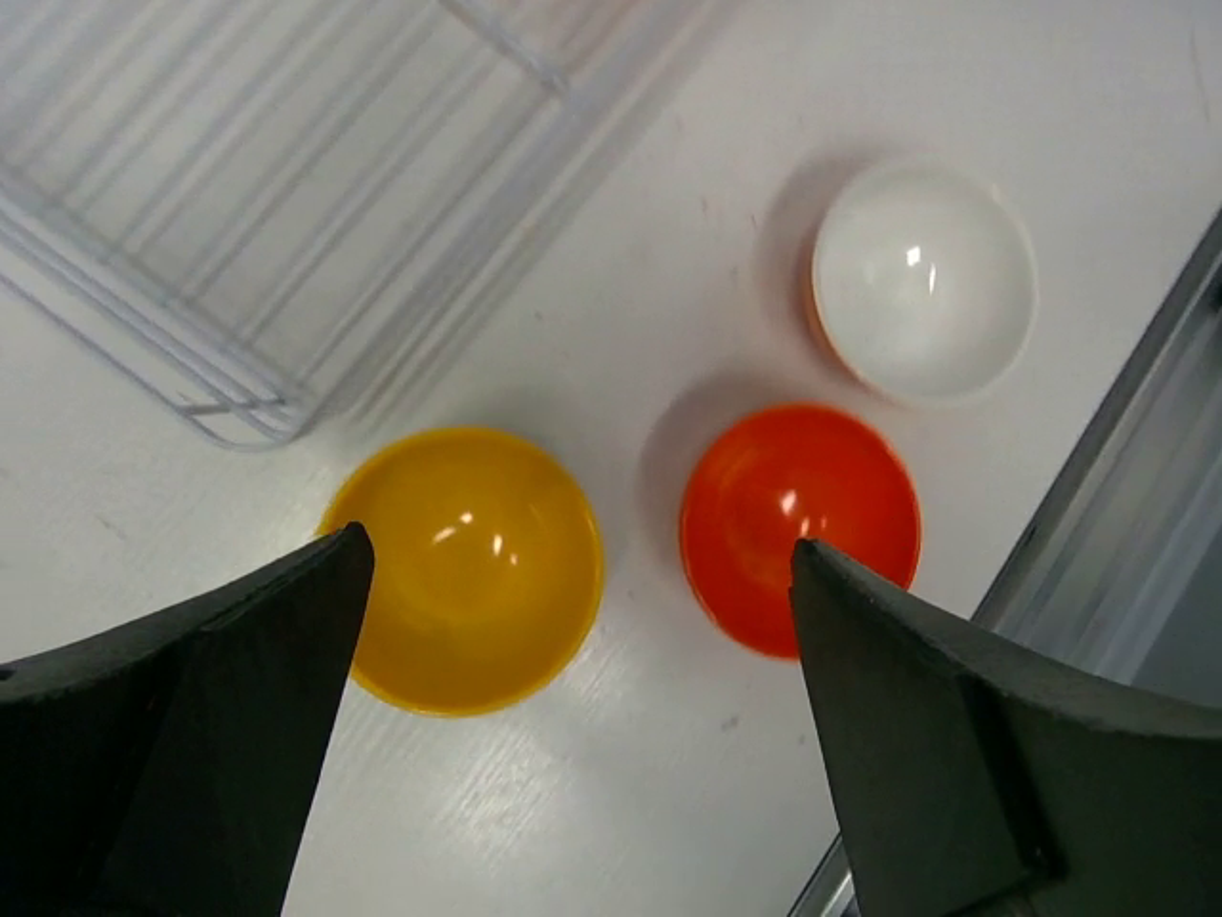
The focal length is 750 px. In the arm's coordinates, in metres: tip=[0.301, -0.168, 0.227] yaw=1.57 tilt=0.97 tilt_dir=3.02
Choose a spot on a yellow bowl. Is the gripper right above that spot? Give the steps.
Yellow bowl: pixel (485, 597)
Spot straight below the gripper: (520, 536)
Gap right in the image ~ -0.015 m
Gap up in the image ~ -0.027 m
Image right, in the arm's axes = (cos(yaw), sin(yaw)) = (cos(1.57), sin(1.57)) = (0.001, 1.000)
Image up, in the arm's axes = (-sin(yaw), cos(yaw)) = (-1.000, 0.001)
Move = gap right * image right + gap up * image up = -0.015 * (0.001, 1.000) + (-0.027) * (-1.000, 0.001) = (0.027, -0.015) m
Target = tip + move = (0.301, -0.168) + (0.027, -0.015) = (0.328, -0.183) m
Length of the move = sqrt(0.027**2 + (-0.015)**2) = 0.031 m
Lined up (within 0.02 m)? 0.031 >= 0.02, so no
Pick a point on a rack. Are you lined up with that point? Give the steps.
Rack: pixel (273, 201)
Spot straight below the gripper: (520, 536)
Gap right in the image ~ -0.117 m
Gap up in the image ~ 0.152 m
Image right, in the arm's axes = (cos(yaw), sin(yaw)) = (cos(1.57), sin(1.57)) = (0.001, 1.000)
Image up, in the arm's axes = (-sin(yaw), cos(yaw)) = (-1.000, 0.001)
Move = gap right * image right + gap up * image up = -0.117 * (0.001, 1.000) + 0.152 * (-1.000, 0.001) = (-0.152, -0.117) m
Target = tip + move = (0.301, -0.168) + (-0.152, -0.117) = (0.149, -0.285) m
Length of the move = sqrt((-0.152)**2 + (-0.117)**2) = 0.192 m
Lined up (within 0.02 m)? 0.192 >= 0.02, so no
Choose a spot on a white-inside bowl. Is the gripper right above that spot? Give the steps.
White-inside bowl: pixel (923, 266)
Spot straight below the gripper: (520, 536)
Gap right in the image ~ 0.207 m
Gap up in the image ~ 0.144 m
Image right, in the arm's axes = (cos(yaw), sin(yaw)) = (cos(1.57), sin(1.57)) = (0.001, 1.000)
Image up, in the arm's axes = (-sin(yaw), cos(yaw)) = (-1.000, 0.001)
Move = gap right * image right + gap up * image up = 0.207 * (0.001, 1.000) + 0.144 * (-1.000, 0.001) = (-0.144, 0.207) m
Target = tip + move = (0.301, -0.168) + (-0.144, 0.207) = (0.157, 0.039) m
Length of the move = sqrt((-0.144)**2 + 0.207**2) = 0.252 m
Lined up (within 0.02 m)? 0.252 >= 0.02, so no
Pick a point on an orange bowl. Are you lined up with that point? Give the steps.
Orange bowl: pixel (795, 472)
Spot straight below the gripper: (520, 536)
Gap right in the image ~ 0.128 m
Gap up in the image ~ 0.032 m
Image right, in the arm's axes = (cos(yaw), sin(yaw)) = (cos(1.57), sin(1.57)) = (0.001, 1.000)
Image up, in the arm's axes = (-sin(yaw), cos(yaw)) = (-1.000, 0.001)
Move = gap right * image right + gap up * image up = 0.128 * (0.001, 1.000) + 0.032 * (-1.000, 0.001) = (-0.032, 0.128) m
Target = tip + move = (0.301, -0.168) + (-0.032, 0.128) = (0.269, -0.040) m
Length of the move = sqrt((-0.032)**2 + 0.128**2) = 0.132 m
Lined up (within 0.02 m)? 0.132 >= 0.02, so no
